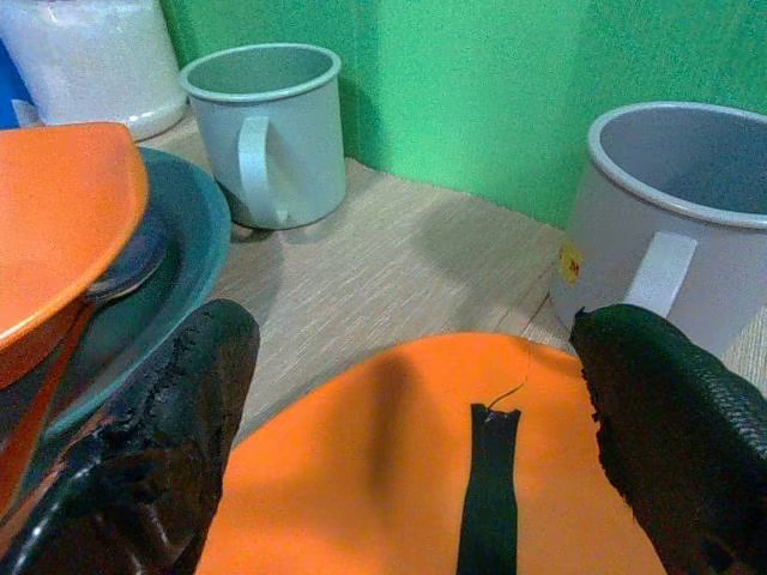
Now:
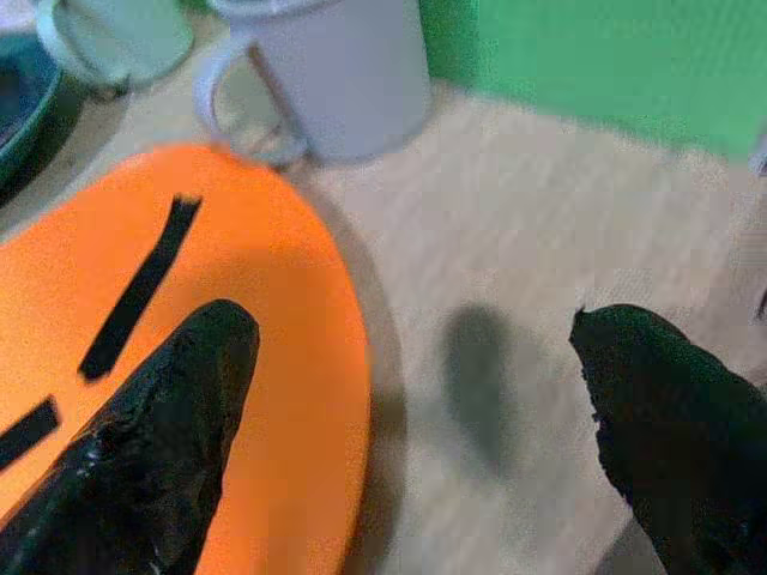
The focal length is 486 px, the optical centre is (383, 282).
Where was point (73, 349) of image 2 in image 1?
out of view
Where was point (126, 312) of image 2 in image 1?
out of view
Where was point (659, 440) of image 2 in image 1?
on the gripper
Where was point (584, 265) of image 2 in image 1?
out of view
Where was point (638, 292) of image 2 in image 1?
out of view
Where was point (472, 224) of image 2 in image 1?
out of view
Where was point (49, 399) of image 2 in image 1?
out of view
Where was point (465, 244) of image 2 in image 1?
out of view
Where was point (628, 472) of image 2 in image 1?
on the gripper
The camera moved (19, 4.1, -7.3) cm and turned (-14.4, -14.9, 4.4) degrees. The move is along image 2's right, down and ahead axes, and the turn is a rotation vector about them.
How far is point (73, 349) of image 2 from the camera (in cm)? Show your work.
In image 1: out of view, so can't triangulate
Depth ≈ 20.8 cm
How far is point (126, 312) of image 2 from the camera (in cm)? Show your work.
In image 1: out of view, so can't triangulate
Depth ≈ 21.2 cm
